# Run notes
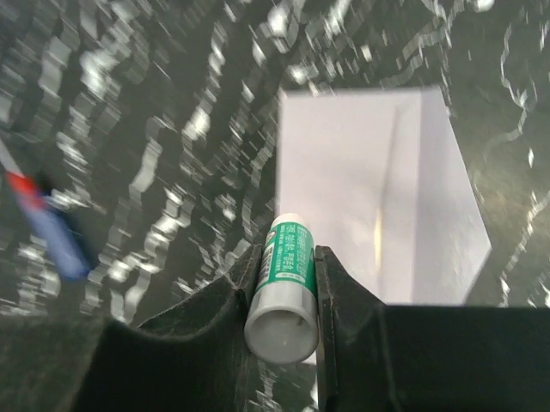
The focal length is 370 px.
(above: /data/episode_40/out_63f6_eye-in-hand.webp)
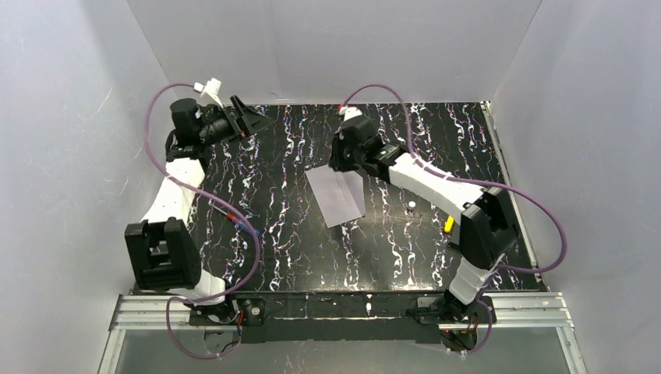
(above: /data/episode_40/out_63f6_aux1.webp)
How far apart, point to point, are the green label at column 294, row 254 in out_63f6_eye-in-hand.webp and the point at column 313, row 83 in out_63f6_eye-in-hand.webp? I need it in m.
0.212 metres
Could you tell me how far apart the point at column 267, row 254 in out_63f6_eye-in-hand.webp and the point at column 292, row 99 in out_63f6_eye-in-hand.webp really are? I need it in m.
0.205 metres
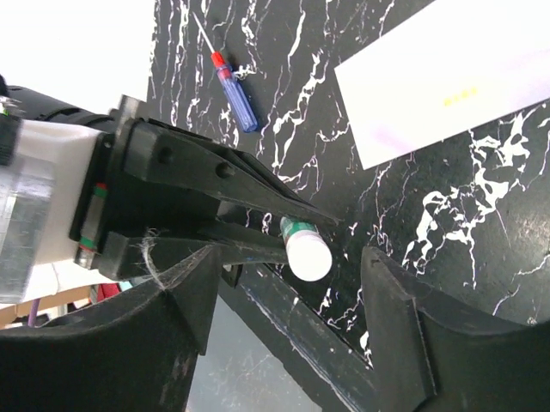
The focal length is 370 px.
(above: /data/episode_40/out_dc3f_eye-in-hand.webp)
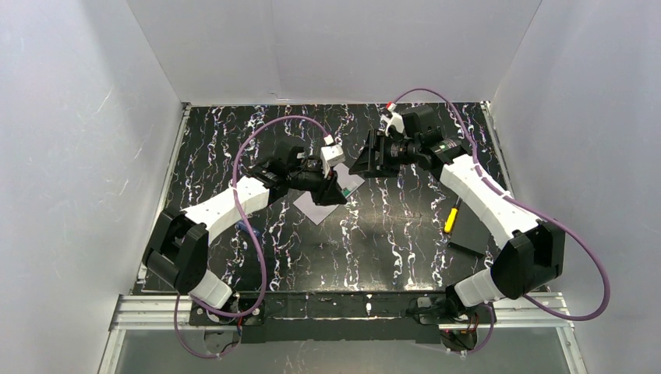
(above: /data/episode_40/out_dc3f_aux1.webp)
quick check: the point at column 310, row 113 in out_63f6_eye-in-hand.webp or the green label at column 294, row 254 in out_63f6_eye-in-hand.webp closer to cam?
the green label at column 294, row 254 in out_63f6_eye-in-hand.webp
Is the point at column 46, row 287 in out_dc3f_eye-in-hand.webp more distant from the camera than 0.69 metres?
no
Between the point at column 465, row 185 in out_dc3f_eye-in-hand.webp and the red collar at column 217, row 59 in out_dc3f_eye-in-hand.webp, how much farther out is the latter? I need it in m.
0.202 metres
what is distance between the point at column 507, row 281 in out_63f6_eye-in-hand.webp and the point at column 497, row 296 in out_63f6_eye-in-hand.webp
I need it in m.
0.013 metres
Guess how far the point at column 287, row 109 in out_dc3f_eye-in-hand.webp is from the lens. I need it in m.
0.445 metres
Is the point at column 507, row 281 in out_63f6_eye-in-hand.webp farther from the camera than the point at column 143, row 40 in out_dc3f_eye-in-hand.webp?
no
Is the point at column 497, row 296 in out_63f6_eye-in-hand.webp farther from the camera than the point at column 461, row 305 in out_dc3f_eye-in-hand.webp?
yes
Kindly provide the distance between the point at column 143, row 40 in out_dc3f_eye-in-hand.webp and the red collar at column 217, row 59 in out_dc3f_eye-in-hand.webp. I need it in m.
0.264 metres
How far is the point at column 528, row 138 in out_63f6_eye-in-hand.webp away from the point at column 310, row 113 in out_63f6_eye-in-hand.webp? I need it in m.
0.162 metres
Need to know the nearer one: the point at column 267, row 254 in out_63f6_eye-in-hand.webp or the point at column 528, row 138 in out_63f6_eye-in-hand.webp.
the point at column 267, row 254 in out_63f6_eye-in-hand.webp
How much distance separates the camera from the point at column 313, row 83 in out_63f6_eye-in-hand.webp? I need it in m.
0.300 metres
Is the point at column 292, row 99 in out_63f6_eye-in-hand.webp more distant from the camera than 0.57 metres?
no
